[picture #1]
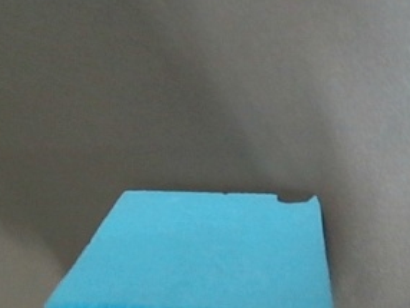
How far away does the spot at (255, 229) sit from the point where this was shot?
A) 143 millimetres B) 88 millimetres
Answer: A
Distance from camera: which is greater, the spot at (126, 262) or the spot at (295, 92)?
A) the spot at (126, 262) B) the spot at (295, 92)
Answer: B
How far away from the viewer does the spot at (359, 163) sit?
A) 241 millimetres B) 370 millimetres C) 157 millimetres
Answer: C
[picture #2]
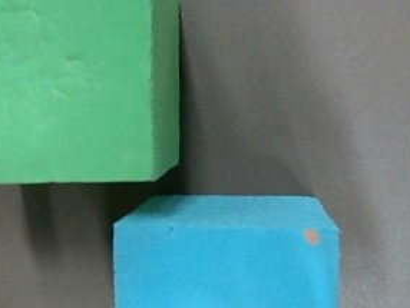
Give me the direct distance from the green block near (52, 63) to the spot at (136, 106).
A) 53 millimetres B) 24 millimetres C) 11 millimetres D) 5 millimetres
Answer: B
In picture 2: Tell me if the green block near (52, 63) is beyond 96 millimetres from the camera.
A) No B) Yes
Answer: B
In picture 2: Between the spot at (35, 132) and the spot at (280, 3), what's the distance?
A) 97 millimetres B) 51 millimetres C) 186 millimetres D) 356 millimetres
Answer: A
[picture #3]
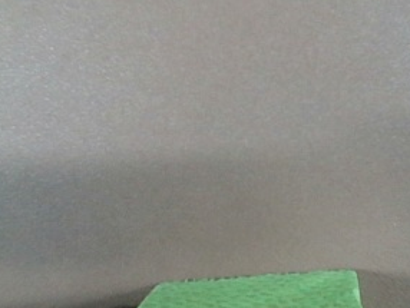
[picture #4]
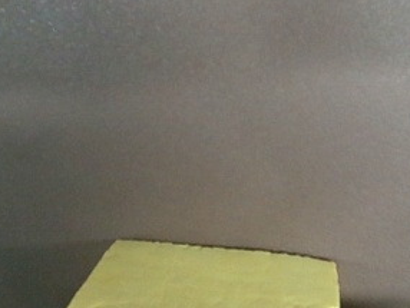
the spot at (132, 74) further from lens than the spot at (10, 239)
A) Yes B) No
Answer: B
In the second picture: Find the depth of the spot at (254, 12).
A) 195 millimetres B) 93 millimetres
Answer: A
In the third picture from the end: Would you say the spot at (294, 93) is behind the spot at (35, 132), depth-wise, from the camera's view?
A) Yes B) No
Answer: A
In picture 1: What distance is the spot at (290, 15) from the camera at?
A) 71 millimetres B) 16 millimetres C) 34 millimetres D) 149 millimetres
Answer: D
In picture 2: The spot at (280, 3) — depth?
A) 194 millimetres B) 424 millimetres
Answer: A
